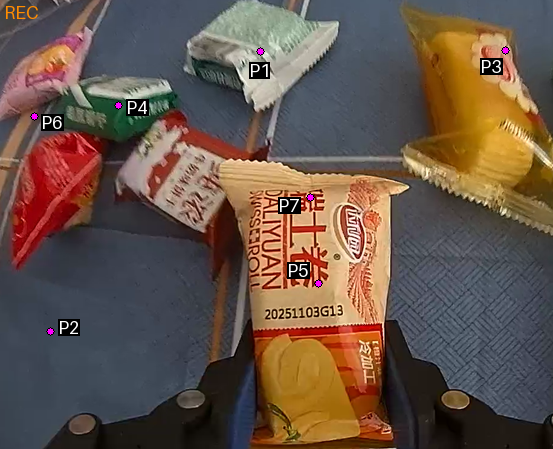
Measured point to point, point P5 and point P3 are 11.7 centimetres apart.
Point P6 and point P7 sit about 27.6 centimetres from each other.
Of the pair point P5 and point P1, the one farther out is point P1.
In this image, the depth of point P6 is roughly 25.8 centimetres.
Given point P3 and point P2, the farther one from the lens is point P2.
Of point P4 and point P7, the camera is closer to point P7.
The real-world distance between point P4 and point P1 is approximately 7.7 centimetres.
